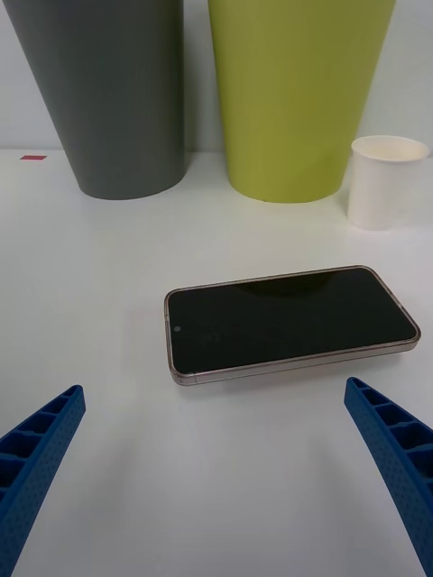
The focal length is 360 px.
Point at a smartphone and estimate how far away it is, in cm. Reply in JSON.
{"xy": [333, 315], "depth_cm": 24.0}
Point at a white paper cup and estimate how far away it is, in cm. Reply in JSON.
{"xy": [381, 175], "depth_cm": 33.8}
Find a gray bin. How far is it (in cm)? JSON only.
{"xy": [115, 91], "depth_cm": 37.9}
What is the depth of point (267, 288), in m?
0.26
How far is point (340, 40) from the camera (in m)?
0.32
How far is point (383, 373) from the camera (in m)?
0.25
